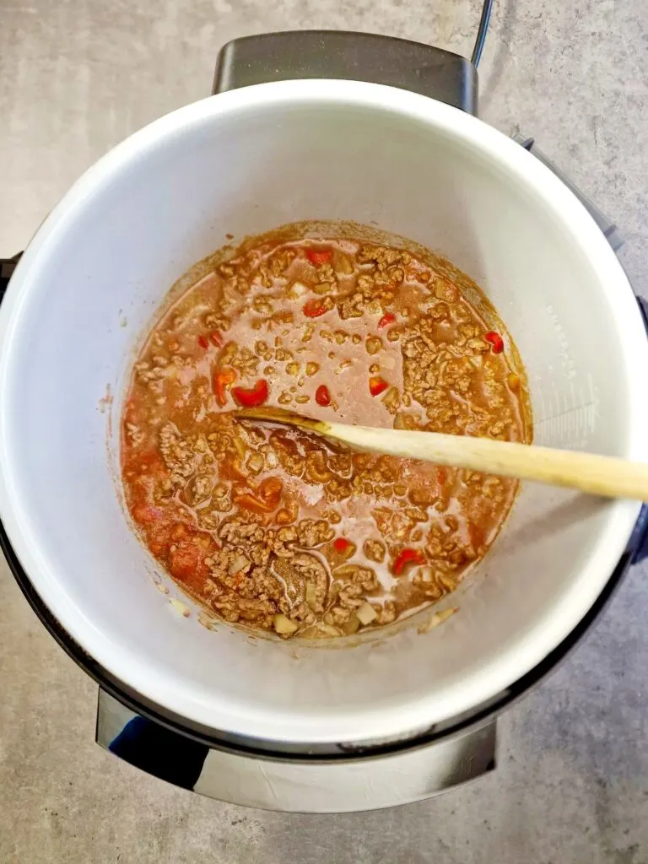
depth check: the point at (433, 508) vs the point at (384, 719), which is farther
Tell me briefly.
The point at (433, 508) is more distant.
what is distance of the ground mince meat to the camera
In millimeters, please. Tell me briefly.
That's 500mm.
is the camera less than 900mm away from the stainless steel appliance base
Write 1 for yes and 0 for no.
1
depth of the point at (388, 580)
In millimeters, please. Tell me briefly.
Maybe 495mm.
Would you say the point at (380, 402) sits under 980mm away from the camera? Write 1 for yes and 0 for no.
1
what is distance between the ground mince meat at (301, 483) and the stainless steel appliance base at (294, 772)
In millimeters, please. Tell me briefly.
Estimated: 148mm.
